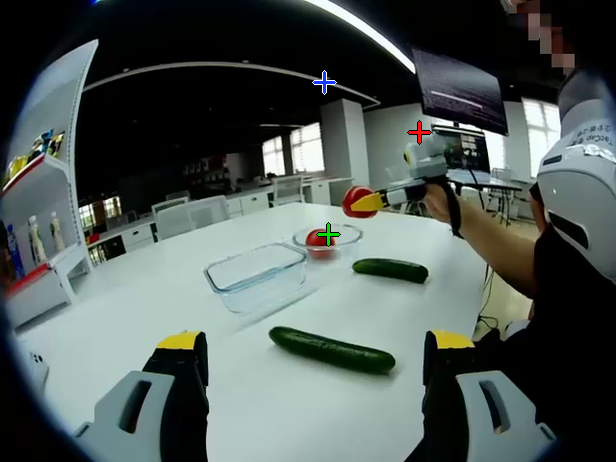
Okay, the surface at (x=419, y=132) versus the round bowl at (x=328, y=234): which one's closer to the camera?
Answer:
the round bowl at (x=328, y=234)
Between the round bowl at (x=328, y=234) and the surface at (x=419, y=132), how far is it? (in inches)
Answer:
about 178.0 inches
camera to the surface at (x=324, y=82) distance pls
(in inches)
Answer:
about 113.5 inches
